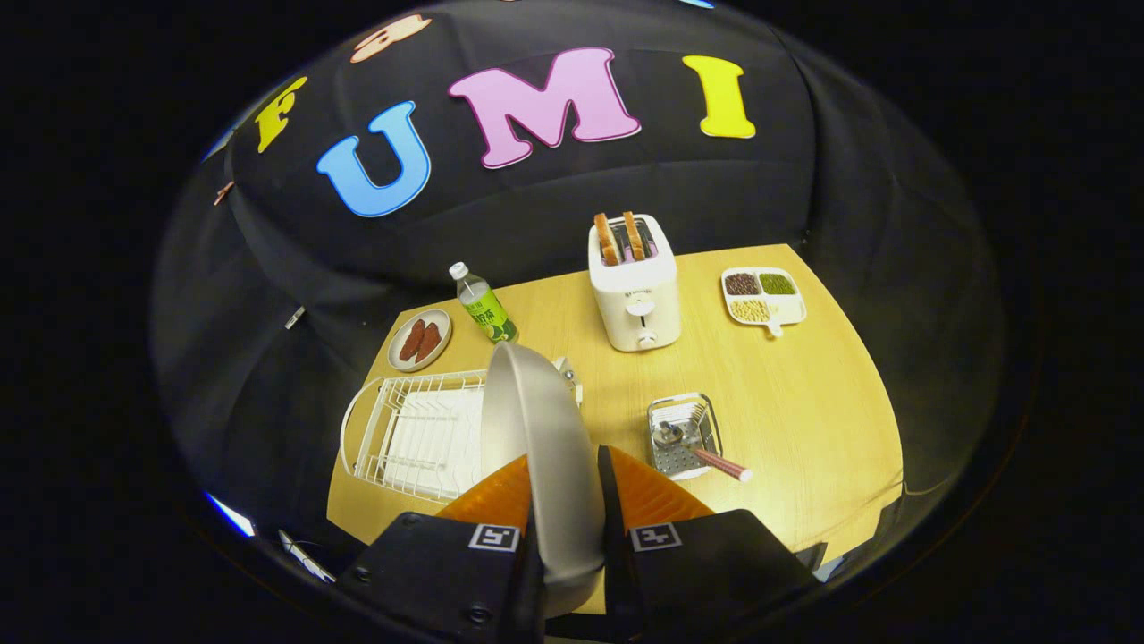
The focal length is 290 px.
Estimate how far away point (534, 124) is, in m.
0.44
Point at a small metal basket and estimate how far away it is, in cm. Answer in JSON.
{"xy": [685, 410], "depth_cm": 33.4}
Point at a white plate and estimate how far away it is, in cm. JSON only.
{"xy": [434, 316], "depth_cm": 67.8}
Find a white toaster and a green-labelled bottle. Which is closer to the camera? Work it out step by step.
White toaster: at (637, 284), depth ≈ 36.5 cm
Green-labelled bottle: at (475, 293), depth ≈ 45.9 cm
Comparison: 36.5 < 45.9
Answer: white toaster
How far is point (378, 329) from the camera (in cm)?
91.0
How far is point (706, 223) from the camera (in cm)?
66.4
